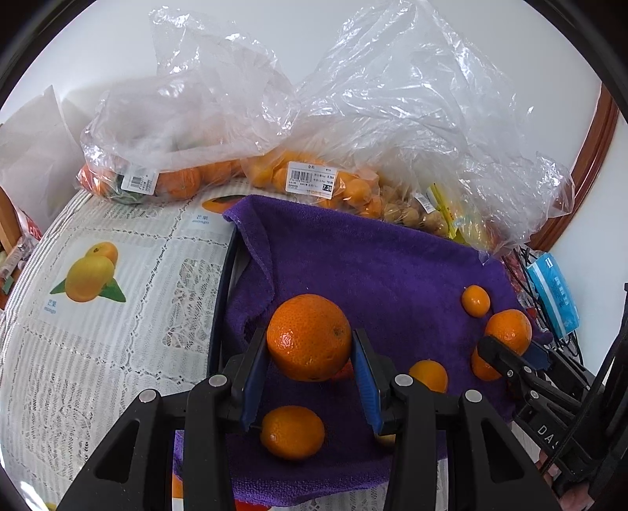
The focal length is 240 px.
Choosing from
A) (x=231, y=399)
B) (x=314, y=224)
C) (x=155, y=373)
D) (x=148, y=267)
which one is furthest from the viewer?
(x=314, y=224)

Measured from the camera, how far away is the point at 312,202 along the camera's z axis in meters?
0.269

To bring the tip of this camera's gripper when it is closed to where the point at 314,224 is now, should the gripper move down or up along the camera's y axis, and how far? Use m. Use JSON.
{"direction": "up", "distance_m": 0.078}

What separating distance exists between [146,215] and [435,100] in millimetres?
256

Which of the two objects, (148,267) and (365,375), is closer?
(365,375)

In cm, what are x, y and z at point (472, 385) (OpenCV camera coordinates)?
(15.0, 10.4, 16.8)

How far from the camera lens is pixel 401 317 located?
198 mm

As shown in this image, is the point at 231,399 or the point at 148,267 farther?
the point at 148,267

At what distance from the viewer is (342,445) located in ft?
0.395

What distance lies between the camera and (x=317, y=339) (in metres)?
0.098

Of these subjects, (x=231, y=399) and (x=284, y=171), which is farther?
(x=284, y=171)

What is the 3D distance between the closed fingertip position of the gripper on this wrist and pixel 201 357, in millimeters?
72

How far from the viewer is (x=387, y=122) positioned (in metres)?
0.185

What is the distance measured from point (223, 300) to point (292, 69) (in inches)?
12.64

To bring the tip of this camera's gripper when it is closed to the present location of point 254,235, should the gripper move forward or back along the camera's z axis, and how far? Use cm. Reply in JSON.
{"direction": "forward", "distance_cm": 5.2}

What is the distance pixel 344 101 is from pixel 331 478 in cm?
20.7

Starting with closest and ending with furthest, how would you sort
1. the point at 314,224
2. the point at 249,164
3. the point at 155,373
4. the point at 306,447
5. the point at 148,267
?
the point at 306,447, the point at 155,373, the point at 148,267, the point at 314,224, the point at 249,164

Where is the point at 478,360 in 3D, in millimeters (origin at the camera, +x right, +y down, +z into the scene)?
(152, 79, 168)

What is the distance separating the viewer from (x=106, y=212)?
0.185m

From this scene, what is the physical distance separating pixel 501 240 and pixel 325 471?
28.0cm

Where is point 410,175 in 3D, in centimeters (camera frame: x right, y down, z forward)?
(12.4, -12.0, 26.2)

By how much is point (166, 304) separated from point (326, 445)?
5.66 inches

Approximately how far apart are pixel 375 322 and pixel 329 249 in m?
0.080

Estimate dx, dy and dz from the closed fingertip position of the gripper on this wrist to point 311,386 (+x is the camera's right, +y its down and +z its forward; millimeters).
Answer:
(2, 37, 11)

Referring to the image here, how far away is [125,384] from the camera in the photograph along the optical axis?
0.354 feet

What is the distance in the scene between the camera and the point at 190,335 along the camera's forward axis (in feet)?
0.472

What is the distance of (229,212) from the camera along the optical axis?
178 mm
